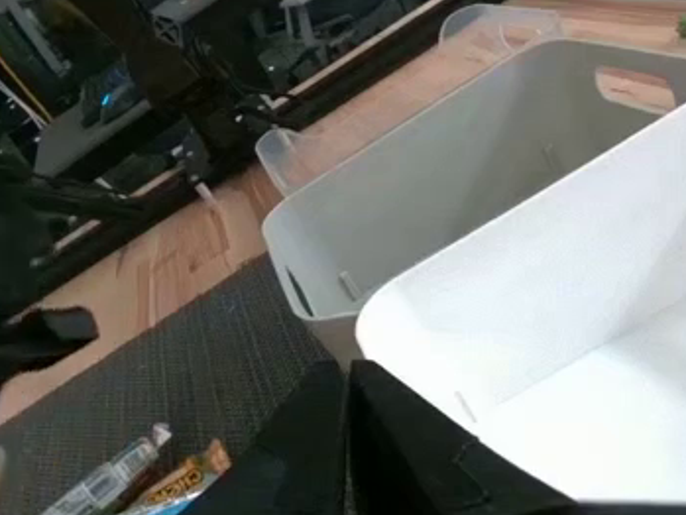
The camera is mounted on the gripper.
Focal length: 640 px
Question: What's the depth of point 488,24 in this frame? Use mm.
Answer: 696

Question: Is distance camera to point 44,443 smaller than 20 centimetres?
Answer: No.

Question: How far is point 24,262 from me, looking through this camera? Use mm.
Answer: 264

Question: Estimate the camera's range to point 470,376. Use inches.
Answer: 10.7

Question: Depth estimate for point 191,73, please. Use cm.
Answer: 65.4

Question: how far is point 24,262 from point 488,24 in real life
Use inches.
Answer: 22.5

